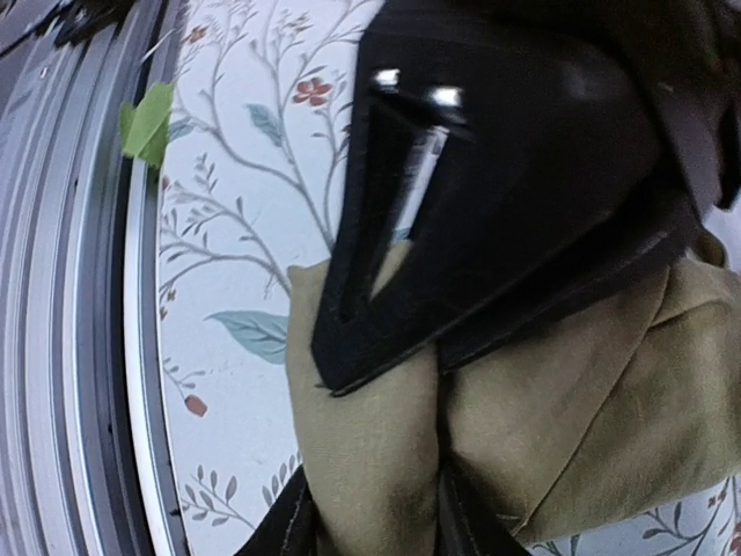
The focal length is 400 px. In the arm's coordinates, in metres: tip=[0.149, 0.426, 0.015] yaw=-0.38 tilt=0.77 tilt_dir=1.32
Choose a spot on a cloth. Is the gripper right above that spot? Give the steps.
Cloth: pixel (603, 417)
Going straight down, the gripper lands at: (377, 477)
Gap right in the image ≈ 0.060 m
Gap up in the image ≈ 0.011 m
Image right, in the arm's axes = (cos(yaw), sin(yaw)) = (cos(-0.38), sin(-0.38)) = (0.929, -0.371)
Image up, in the arm's axes = (-sin(yaw), cos(yaw)) = (0.371, 0.929)
Move = gap right × image right + gap up × image up = 0.060 × (0.929, -0.371) + 0.011 × (0.371, 0.929) = (0.060, -0.012) m
Target = tip + move = (0.149, 0.426) + (0.060, -0.012) = (0.209, 0.414) m
Distance to move = √(0.060² + (-0.012)²) = 0.061 m
Lined up (within 0.02 m)? 0.061 ≥ 0.02, so no
